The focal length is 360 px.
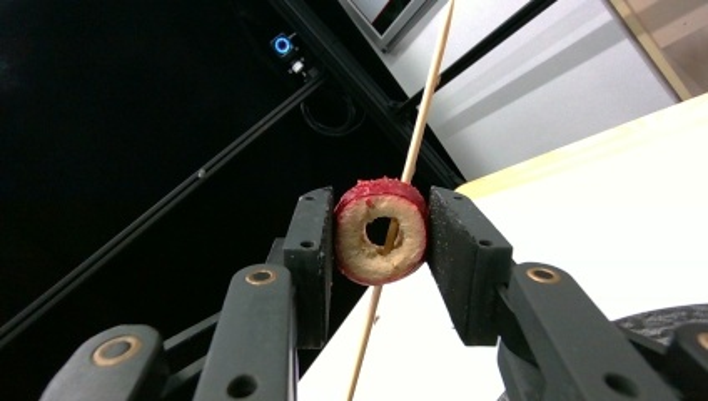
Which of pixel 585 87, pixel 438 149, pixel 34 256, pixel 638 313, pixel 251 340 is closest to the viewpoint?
pixel 251 340

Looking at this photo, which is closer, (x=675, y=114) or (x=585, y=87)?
(x=675, y=114)

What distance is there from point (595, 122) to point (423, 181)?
663mm

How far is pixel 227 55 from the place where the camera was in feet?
4.330

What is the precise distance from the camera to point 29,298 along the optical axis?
37.72 inches

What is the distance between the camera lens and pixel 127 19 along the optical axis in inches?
45.93

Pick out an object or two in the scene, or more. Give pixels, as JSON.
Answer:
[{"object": "skewer", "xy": [423, 101]}]

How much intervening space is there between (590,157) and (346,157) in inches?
44.90

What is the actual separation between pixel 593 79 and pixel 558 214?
1181mm

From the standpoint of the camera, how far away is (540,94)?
1.376 meters

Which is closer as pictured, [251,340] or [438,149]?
[251,340]

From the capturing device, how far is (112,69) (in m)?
1.129

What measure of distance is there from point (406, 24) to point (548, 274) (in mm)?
1639

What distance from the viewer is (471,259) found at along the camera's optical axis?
7.6cm

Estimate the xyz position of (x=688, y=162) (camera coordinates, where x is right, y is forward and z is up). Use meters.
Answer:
(0.256, 0.275, 0.028)

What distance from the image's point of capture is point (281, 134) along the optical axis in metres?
1.371

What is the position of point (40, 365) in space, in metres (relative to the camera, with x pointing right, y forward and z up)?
(-0.809, 0.935, -0.428)

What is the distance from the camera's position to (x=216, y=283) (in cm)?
117.6
